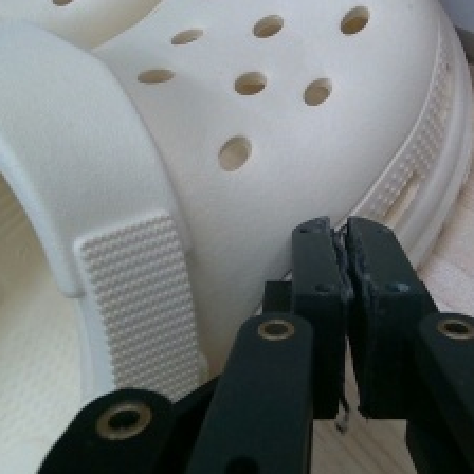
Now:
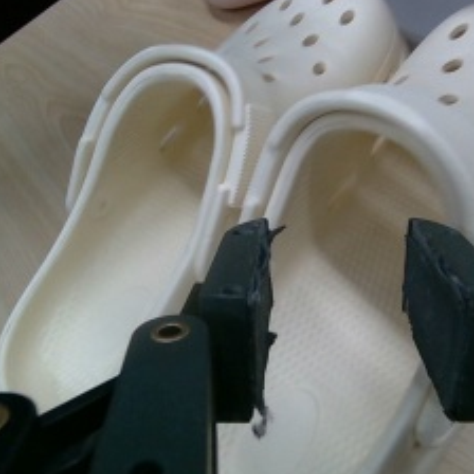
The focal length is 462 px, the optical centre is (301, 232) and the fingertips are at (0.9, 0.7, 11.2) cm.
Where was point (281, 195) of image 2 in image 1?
out of view
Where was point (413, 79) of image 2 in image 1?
[165, 8]
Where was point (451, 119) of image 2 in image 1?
[44, 88]
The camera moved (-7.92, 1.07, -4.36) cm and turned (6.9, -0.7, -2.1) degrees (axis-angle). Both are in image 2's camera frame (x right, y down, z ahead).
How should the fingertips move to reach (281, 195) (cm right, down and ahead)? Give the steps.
Same point in image 1: out of view, so can't triangulate
Depth ≈ 15.3 cm
Right of the camera = (x − centre x) × depth ÷ focal length = (281 − 301) × 15.3 ÷ 462 = -0.7 cm
Down from the camera = (y − centre y) × depth ÷ focal length = (195 − 232) × 15.3 ÷ 462 = -1.2 cm
From the fingertips = (right, down, depth) − fingertips = (-0.7, -1.2, 15.3) − (0.9, 0.7, 11.2) = (-1.6, -1.9, 4.1) cm
Between the fingers? no
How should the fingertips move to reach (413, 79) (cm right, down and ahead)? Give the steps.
Same point in image 1: (165, 8)
Lens distortion: small
Without the rotation = (165, 8) rotated by (-6.9, 0.7, 2.1) degrees = (184, 69)
Disparity in x = 184 − 413 = -229 px
Pixels from centre = 184 − 301 = -117 px
Depth = (focal length × move right − pixels from centre × move ahead) ÷ disparity = (462 × (-7.92) − (-117) × (-4.36)) ÷ (-229) = (-3659.04 − 510.12) ÷ (-229) = -4169.16 ÷ (-229) = 18.2 cm
Right of the camera = (x − centre x) × depth ÷ focal length = (413 − 301) × 18.2 ÷ 462 = 4.4 cm
Down from the camera = (y − centre y) × depth ÷ focal length = (79 − 232) × 18.2 ÷ 462 = -6.0 cm
From the fingertips = (right, down, depth) − fingertips = (4.4, -6.0, 18.2) − (0.9, 0.7, 11.2) = (3.5, -6.7, 7.0) cm
Between the fingers? no
